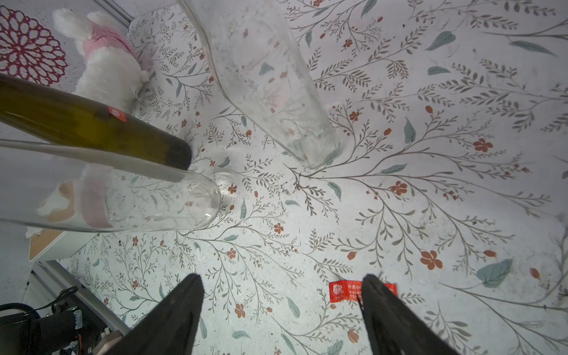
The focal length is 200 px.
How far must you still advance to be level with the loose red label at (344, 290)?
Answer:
3.7 inches.
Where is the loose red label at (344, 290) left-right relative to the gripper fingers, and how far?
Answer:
2.9 inches right.
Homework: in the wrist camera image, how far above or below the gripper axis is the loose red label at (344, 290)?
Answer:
5.4 inches down.
